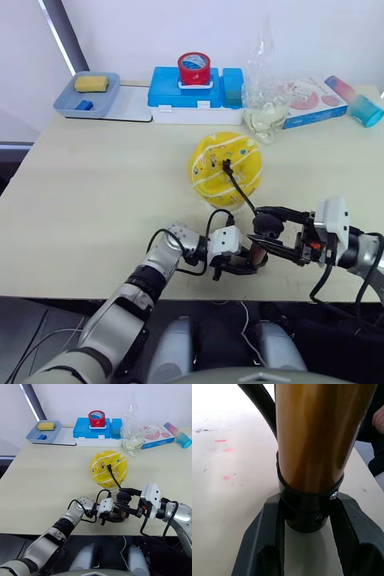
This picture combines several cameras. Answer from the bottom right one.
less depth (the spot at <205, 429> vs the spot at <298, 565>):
The spot at <298, 565>.
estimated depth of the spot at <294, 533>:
3.6 in.
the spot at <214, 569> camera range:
2.9 in.
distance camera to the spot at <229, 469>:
4.9 in.
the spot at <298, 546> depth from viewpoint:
3.4 in.
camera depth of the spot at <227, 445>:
5.7 in.
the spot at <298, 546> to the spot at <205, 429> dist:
5.8 in.
